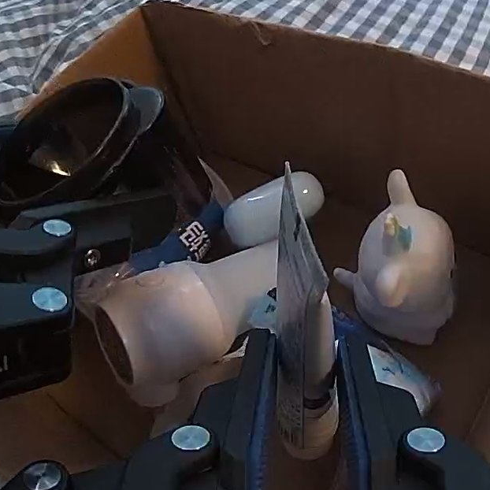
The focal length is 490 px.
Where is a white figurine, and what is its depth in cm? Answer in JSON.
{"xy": [405, 275], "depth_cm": 17.3}
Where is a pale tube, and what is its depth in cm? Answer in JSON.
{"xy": [317, 352], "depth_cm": 10.2}
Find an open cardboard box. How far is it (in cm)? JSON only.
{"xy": [386, 85], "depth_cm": 18.0}
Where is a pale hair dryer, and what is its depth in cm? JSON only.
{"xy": [180, 313], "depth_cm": 16.9}
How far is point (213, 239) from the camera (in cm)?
21.8
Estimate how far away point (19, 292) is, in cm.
8.3
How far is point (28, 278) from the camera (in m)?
0.094
